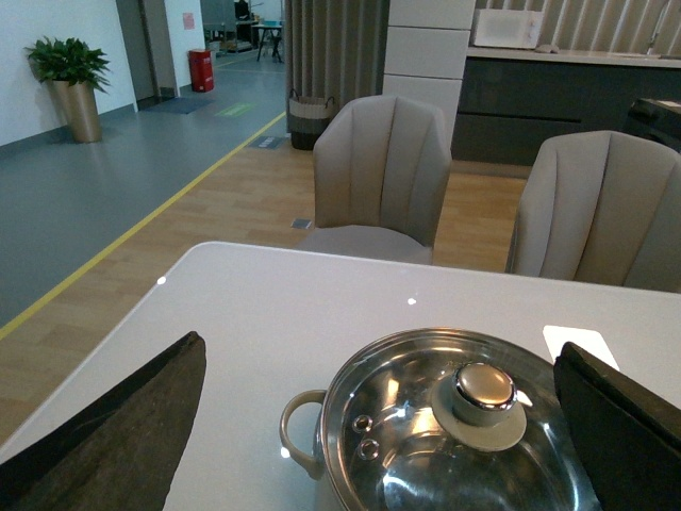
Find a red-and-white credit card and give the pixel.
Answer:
I don't see a red-and-white credit card.
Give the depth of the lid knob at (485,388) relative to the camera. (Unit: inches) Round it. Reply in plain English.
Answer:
It's about 12 in away.
